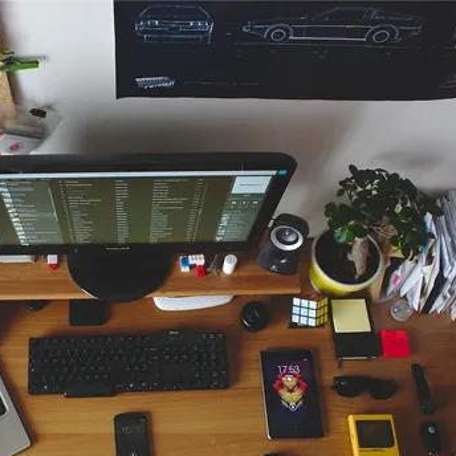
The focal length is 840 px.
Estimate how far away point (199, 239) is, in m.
1.62
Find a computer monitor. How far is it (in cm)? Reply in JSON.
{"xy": [117, 210], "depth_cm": 151.8}
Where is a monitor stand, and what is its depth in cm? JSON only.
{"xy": [119, 275], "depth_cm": 172.1}
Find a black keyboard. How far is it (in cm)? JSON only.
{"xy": [127, 363], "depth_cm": 173.8}
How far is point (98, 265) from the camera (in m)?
1.72
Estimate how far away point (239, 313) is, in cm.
180.3
